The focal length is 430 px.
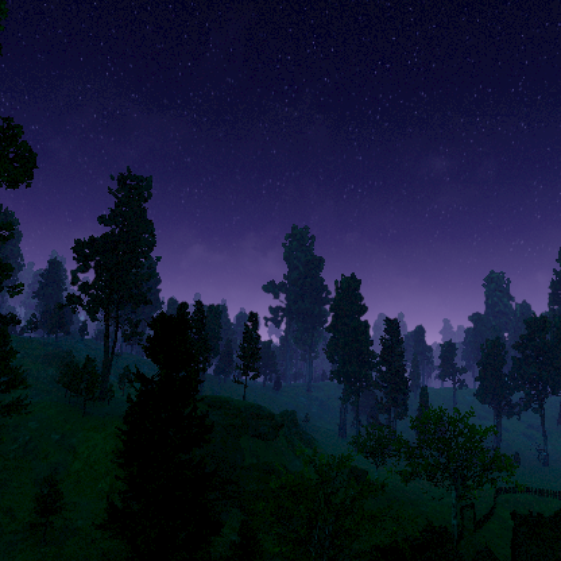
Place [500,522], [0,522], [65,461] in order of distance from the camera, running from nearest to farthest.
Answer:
[0,522] → [65,461] → [500,522]

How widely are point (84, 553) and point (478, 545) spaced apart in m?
44.2

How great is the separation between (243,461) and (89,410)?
25.0 metres

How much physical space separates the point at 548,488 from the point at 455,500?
4306 centimetres

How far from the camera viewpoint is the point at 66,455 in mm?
54515

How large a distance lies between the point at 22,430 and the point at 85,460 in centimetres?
1173

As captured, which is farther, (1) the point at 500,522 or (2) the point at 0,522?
(1) the point at 500,522

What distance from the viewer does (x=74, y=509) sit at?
1795 inches

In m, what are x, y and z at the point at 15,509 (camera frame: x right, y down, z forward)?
(-27.47, 23.78, 43.37)

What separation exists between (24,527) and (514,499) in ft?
231

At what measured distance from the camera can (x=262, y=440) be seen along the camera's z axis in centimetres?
6932

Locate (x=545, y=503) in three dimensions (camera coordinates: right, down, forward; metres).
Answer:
(43.71, 37.10, 70.21)

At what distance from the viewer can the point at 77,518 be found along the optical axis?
44.1m

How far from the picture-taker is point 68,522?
141ft

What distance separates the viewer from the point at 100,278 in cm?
7693

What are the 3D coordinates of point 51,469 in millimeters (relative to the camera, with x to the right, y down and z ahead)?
(-28477, 23711, 52367)

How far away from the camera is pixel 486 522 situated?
59.7m

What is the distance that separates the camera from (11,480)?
160 feet

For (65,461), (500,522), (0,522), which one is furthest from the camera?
(500,522)

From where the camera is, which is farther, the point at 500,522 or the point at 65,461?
the point at 500,522

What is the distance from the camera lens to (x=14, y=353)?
50176 millimetres

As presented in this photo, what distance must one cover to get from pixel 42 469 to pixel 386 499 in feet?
160
